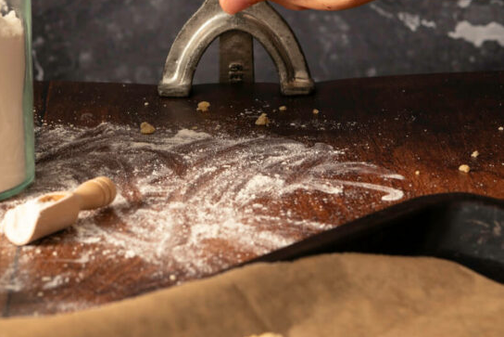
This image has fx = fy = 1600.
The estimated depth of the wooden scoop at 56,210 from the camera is 81.4 cm.
